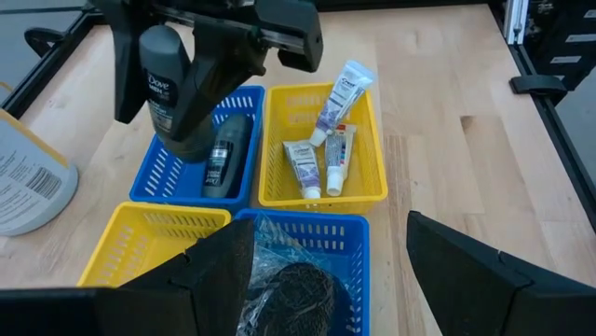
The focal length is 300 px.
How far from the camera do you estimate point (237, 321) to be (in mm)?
89

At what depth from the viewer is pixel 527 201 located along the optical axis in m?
0.301

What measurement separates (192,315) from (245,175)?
8.89 inches

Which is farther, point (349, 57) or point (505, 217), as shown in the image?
point (349, 57)

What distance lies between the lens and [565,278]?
2.44 inches

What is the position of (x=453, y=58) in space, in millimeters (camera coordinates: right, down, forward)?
(219, -161, 429)

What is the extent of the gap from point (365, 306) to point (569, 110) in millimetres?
375

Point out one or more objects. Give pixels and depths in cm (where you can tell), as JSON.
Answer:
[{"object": "blue tray", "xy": [177, 172], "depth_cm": 35.1}, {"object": "mesh puff", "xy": [292, 289]}, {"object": "dark grey bottle", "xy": [158, 75], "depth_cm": 18.4}]

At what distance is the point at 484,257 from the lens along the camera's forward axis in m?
0.071

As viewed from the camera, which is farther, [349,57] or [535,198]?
[349,57]

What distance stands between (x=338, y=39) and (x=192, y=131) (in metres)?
0.356

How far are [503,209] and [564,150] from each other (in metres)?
0.112

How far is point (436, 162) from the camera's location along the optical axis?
1.104ft

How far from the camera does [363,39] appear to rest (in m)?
0.473

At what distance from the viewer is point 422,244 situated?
9.4 cm

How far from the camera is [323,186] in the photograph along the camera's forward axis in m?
0.328

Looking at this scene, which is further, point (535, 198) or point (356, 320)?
point (535, 198)

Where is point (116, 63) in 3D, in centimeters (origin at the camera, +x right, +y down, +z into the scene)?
(-12.2, -7.1, 19.8)
